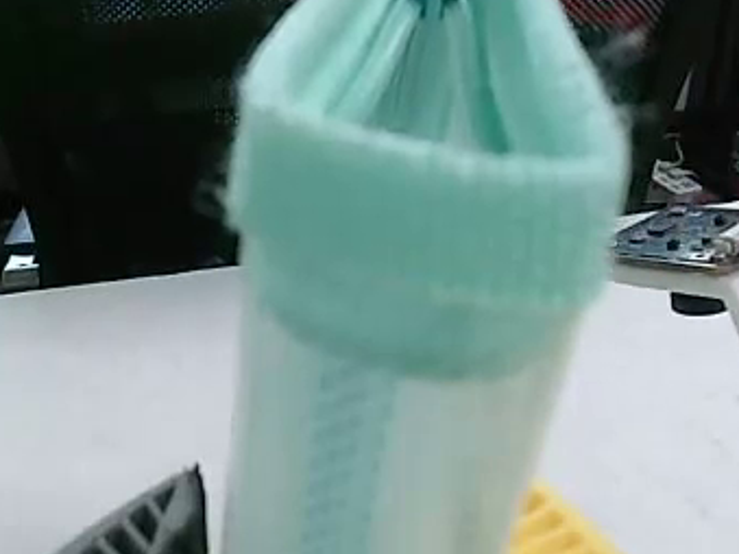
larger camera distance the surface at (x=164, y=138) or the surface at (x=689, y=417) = surface at (x=164, y=138)
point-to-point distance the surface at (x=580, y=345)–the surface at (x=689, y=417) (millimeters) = 58
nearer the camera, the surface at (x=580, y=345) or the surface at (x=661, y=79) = surface at (x=580, y=345)
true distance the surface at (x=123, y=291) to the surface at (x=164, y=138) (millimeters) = 141
